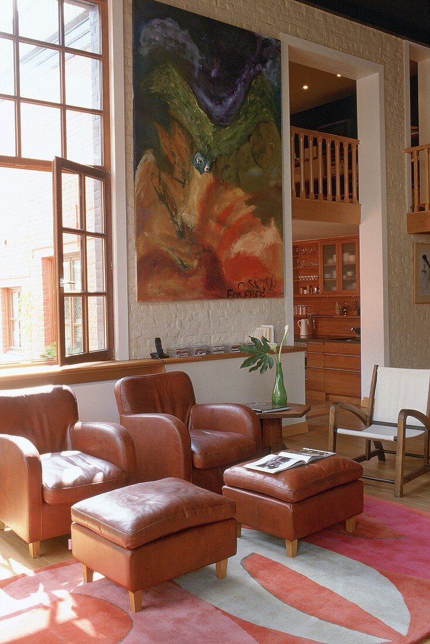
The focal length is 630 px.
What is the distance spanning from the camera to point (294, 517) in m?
3.46

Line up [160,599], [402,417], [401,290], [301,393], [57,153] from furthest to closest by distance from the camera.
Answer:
[401,290] > [301,393] > [57,153] > [402,417] > [160,599]

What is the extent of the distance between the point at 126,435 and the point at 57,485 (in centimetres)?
56

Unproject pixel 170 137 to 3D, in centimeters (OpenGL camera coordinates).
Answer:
(-42, 173, -589)

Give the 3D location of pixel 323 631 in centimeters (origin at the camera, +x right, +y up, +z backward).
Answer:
(47, -135, -273)

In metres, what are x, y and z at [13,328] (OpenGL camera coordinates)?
(-3.14, -0.10, -9.78)

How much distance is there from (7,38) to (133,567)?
4.28 metres

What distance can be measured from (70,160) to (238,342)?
98.2 inches

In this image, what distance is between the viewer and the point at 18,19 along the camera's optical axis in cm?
512

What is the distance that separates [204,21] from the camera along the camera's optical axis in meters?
6.16

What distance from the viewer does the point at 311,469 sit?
3674 mm

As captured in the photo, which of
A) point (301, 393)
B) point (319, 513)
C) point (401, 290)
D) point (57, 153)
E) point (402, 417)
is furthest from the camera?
point (401, 290)

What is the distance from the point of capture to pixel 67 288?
5.21m

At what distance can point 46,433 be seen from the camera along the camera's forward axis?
428cm

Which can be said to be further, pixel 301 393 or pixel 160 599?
pixel 301 393

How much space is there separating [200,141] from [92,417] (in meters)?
2.86

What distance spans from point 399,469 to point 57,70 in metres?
4.26

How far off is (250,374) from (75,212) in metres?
2.32

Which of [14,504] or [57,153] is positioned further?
[57,153]

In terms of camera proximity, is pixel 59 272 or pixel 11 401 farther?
pixel 59 272

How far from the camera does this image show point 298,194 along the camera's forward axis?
8.95m

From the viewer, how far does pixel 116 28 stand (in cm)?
554

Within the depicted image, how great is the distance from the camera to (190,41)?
19.8ft
